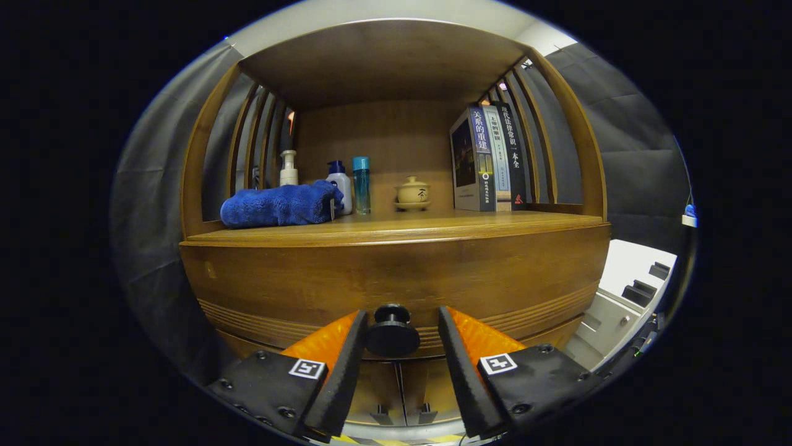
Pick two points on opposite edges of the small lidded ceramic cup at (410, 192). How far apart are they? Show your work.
True size ≈ 7.5 cm
Endpoints: (396, 192), (429, 192)
Size in pixels = 429 - 396 = 33 px
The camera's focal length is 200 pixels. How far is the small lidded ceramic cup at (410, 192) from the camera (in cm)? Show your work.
Depth = focal length · true size / size in pixels = 200 · 7.5 / 33 = 45.5 cm
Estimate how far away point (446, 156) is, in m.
0.51
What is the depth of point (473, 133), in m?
0.34
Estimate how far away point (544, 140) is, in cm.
24.5
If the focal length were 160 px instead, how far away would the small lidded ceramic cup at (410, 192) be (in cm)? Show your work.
Depth = focal length · true size / size in pixels = 160 · 7.5 / 33 = 36.4 cm
